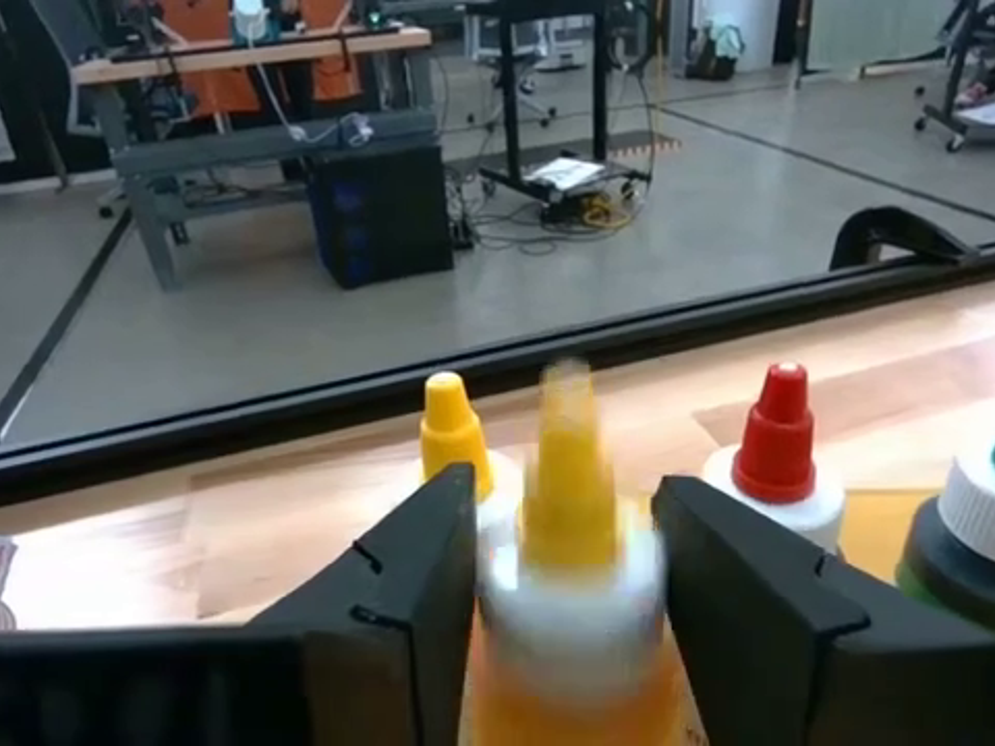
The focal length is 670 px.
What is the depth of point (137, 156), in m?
2.44
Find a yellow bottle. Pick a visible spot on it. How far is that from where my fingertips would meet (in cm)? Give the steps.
Where the fingertips would meet: at (574, 496), depth ≈ 11.0 cm
Yellow bottle: at (573, 662), depth ≈ 8.4 cm
Forward = object depth - fingertip depth = 8.4 - 11.0 = -2.6 cm
Right of the fingertips ≈ -0.2 cm
Down from the fingertips ≈ 1.6 cm
Total distance = sqrt(forward^2 + right^2 + down^2) = sqrt((-2.6)^2 + (-0.2)^2 + 1.6^2) = 3.1 cm
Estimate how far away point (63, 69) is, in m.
3.77
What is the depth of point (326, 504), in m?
0.28
